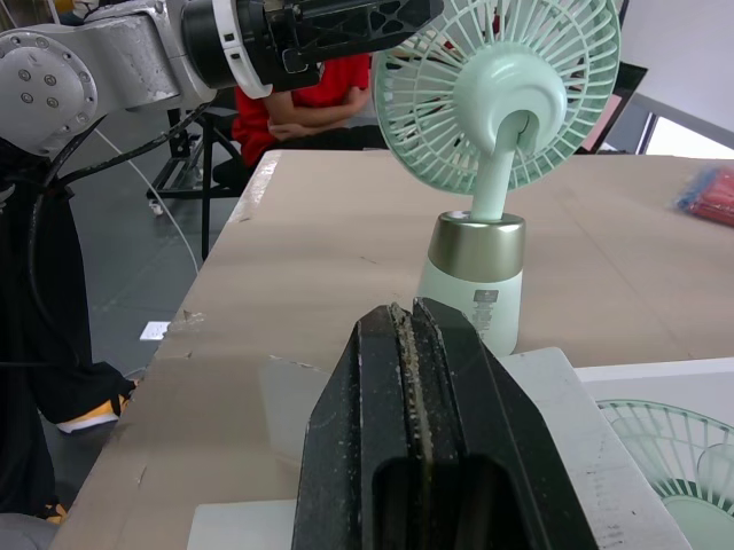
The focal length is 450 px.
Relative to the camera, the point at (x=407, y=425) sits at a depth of 6.1 cm.
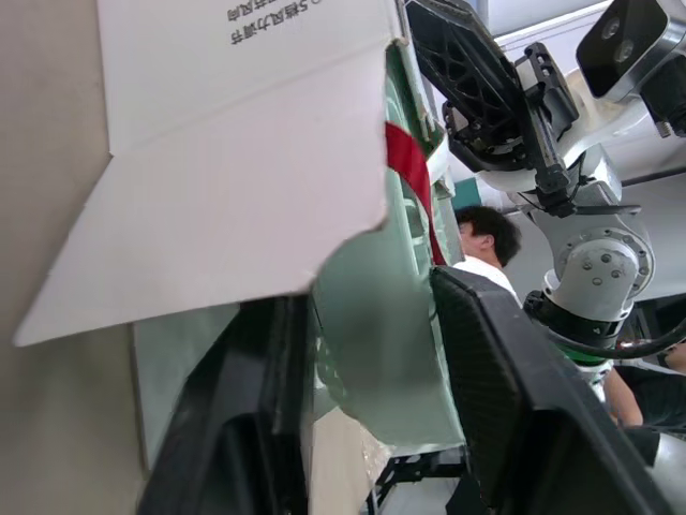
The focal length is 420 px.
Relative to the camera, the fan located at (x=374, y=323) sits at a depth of 9.9 cm.
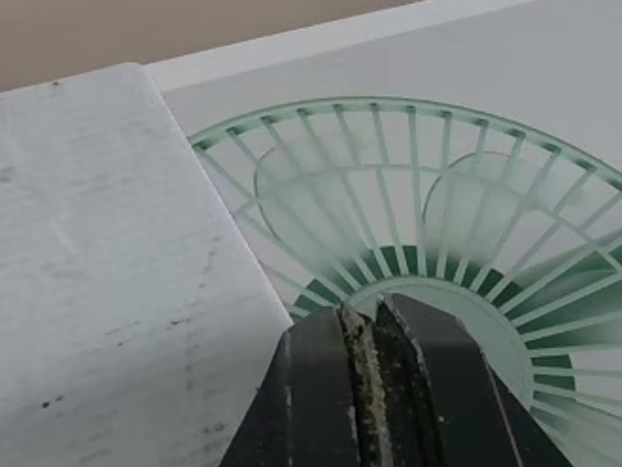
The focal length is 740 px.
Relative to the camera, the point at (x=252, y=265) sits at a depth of 10.6 cm.
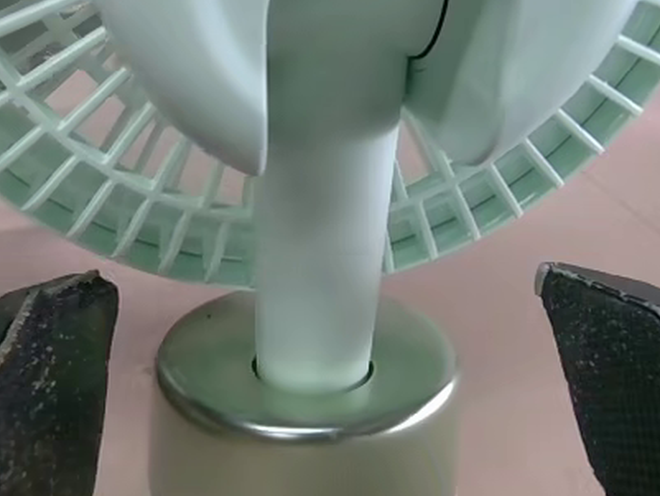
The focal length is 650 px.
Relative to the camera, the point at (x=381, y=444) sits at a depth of 10.1 cm.
